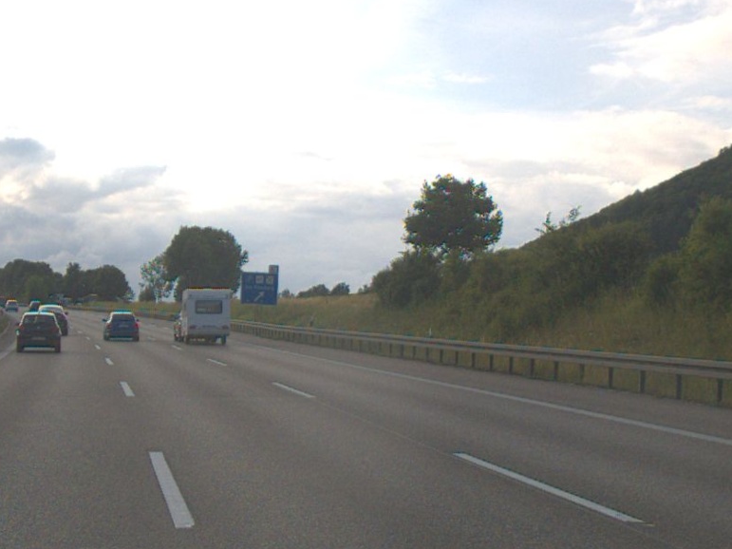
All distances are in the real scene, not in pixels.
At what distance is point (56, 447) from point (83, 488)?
13.3 feet

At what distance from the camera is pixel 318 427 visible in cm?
2069

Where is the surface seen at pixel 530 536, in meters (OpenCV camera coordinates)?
(1.15, 1.76, 11.01)

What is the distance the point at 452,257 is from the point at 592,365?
35.1m

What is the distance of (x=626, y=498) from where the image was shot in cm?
1323

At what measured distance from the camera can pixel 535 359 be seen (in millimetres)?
44822

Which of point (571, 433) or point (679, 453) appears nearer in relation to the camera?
point (679, 453)

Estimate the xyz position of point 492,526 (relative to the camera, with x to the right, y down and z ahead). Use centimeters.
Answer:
(91, 175, 1130)

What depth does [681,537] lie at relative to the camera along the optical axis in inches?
429

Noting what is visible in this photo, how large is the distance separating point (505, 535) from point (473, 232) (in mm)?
68238

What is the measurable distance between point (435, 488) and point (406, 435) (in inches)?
227

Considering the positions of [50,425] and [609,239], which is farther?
[609,239]

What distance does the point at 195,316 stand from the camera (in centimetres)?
7044

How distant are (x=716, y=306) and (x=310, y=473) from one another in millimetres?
31727

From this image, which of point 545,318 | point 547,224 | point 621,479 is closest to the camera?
point 621,479

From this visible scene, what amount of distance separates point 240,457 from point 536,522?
5148 millimetres

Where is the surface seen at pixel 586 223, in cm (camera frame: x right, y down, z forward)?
(847, -186, 6120)

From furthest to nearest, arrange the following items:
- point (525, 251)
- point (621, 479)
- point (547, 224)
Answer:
point (525, 251) > point (547, 224) > point (621, 479)

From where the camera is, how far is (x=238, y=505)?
39.6ft

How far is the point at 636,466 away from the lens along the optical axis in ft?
52.2

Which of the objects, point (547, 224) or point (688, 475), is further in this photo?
point (547, 224)

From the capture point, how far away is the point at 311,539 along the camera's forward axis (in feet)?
34.1

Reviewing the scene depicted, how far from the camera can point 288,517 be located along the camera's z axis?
11480mm
